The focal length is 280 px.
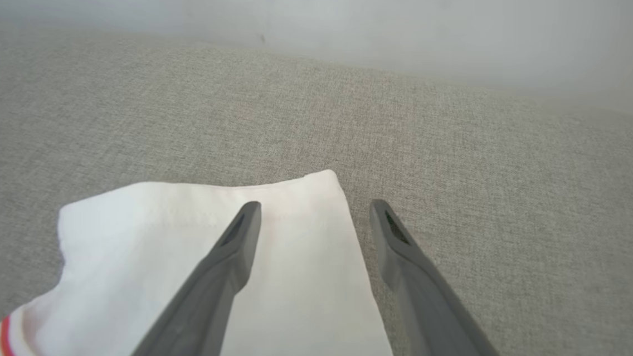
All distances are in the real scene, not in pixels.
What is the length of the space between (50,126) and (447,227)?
8.36 inches

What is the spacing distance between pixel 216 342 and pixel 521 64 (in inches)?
14.61

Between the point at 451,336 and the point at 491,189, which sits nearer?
the point at 451,336

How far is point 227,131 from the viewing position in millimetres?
145

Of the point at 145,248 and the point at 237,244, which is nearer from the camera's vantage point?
the point at 237,244

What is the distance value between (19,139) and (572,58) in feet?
1.483

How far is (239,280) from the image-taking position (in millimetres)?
86

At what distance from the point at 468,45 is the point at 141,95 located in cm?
30.5

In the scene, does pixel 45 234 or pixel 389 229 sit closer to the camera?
pixel 389 229

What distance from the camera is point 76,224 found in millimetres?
118

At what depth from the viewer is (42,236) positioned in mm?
117

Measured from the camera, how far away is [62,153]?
142 mm

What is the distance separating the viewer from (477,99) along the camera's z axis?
153 mm

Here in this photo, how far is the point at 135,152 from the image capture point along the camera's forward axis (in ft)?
0.458

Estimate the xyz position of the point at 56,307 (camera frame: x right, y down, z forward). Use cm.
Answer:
(-10.1, 5.0, 10.1)

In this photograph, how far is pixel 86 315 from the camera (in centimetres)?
9.9

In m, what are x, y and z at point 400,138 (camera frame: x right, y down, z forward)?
(0.042, -0.020, 0.138)

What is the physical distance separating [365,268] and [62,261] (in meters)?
0.127

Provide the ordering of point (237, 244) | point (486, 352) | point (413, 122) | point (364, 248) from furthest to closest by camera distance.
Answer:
point (413, 122), point (364, 248), point (237, 244), point (486, 352)

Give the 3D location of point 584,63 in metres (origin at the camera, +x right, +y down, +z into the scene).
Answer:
(0.275, -0.118, 0.271)

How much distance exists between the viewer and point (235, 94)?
161 millimetres

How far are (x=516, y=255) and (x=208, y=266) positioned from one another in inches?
4.50

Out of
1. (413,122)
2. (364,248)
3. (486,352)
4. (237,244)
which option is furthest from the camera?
(413,122)
